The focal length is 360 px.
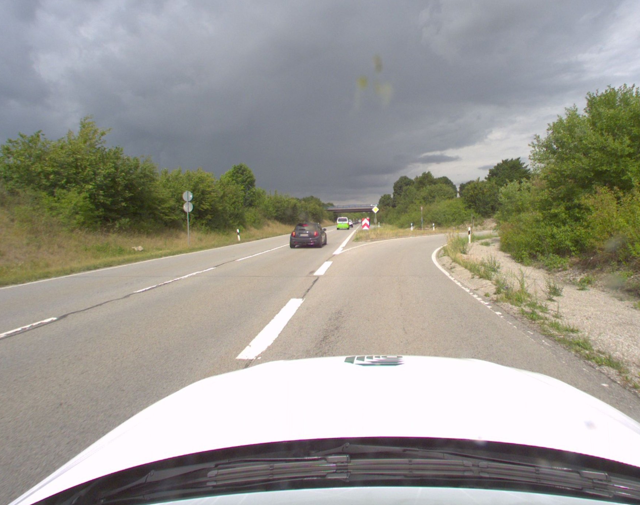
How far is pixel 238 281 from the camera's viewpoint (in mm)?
9451

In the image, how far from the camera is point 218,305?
6.80 m

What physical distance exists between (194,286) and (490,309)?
6.59 m

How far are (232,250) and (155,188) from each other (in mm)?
10176

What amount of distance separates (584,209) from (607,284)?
429 cm

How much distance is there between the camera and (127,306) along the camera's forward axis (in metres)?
6.98

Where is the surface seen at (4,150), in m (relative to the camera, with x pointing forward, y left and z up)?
(19.41, 15.18, 5.05)

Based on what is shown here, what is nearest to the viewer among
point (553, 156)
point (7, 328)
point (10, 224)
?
point (7, 328)

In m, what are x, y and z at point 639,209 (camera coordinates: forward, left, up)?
(9.13, -9.33, 1.19)

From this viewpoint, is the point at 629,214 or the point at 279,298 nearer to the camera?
the point at 279,298

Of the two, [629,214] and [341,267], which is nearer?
[629,214]

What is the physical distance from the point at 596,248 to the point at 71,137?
2646cm

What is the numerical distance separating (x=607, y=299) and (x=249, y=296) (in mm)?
7424

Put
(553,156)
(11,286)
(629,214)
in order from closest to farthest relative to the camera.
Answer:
1. (629,214)
2. (11,286)
3. (553,156)

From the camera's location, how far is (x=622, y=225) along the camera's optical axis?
314 inches

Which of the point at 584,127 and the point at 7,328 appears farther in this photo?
the point at 584,127

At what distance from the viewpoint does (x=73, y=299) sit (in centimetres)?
793

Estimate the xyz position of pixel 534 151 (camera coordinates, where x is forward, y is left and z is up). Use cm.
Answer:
(1253, -835, 383)

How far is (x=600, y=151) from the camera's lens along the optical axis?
10922mm

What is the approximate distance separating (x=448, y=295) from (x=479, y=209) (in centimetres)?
4356

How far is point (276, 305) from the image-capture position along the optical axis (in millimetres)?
6639

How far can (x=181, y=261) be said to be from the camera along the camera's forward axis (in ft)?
47.4

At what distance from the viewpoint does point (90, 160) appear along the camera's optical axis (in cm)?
2074
